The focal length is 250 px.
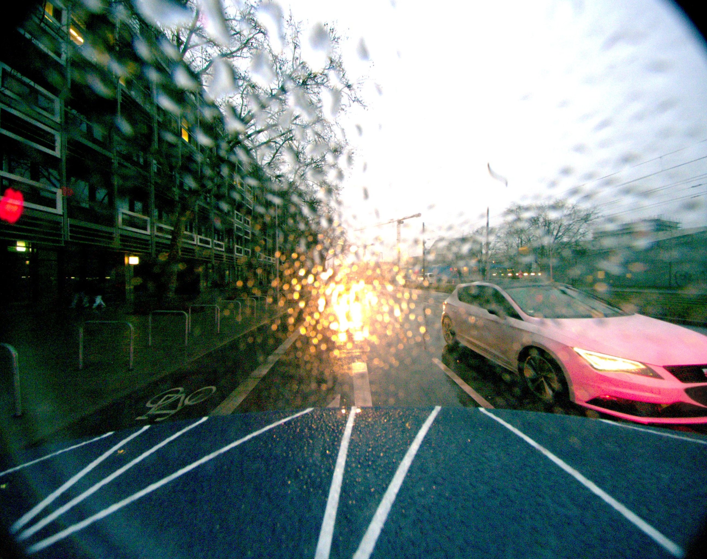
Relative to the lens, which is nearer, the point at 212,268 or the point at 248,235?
the point at 212,268

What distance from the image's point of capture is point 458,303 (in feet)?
17.5

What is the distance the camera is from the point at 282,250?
5321 centimetres

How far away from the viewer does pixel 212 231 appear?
2348 cm

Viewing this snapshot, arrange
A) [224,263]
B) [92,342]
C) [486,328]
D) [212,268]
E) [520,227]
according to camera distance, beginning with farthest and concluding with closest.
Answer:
[520,227], [224,263], [212,268], [92,342], [486,328]

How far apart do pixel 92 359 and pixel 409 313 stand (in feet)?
32.8

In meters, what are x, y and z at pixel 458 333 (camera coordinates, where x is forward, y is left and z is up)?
(4.92, -2.06, -1.01)

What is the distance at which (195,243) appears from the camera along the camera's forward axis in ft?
68.3

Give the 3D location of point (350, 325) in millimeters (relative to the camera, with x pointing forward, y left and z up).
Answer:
(9098, 171, -1586)

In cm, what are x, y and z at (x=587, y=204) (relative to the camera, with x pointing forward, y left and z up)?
(5518, -5162, 1723)

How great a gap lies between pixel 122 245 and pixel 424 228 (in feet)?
112

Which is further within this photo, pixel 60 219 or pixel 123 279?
pixel 123 279

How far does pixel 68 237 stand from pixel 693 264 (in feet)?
186

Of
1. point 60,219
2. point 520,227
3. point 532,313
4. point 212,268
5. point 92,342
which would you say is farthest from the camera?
point 520,227

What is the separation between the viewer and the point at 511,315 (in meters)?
5.28

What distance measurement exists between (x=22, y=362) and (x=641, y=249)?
5689 centimetres

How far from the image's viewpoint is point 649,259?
34482 millimetres

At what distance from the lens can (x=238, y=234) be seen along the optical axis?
105ft

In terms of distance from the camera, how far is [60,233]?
11032 mm

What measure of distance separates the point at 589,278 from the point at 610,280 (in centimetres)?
370

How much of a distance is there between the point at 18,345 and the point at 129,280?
11.7 metres

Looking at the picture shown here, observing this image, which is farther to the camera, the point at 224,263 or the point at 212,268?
the point at 224,263

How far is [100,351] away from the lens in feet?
19.5
